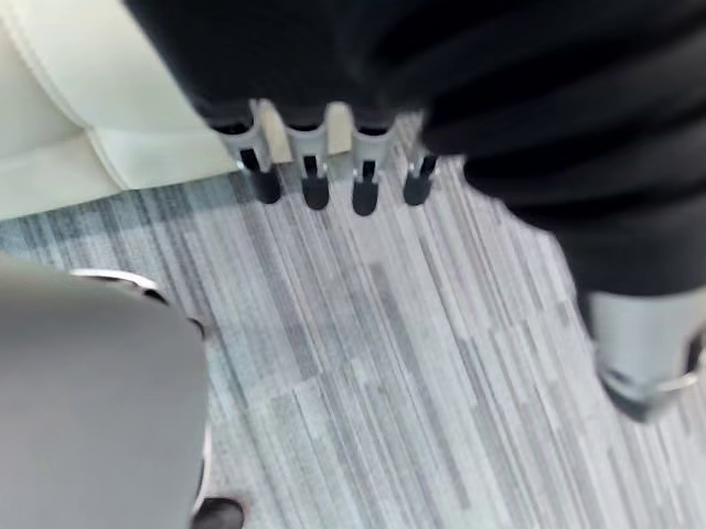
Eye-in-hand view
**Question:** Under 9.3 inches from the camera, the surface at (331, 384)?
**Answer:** no

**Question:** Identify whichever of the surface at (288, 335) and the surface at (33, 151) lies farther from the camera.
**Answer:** the surface at (288, 335)

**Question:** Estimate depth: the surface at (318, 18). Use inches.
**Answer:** 3.6 inches

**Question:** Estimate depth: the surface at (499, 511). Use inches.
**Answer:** 26.1 inches

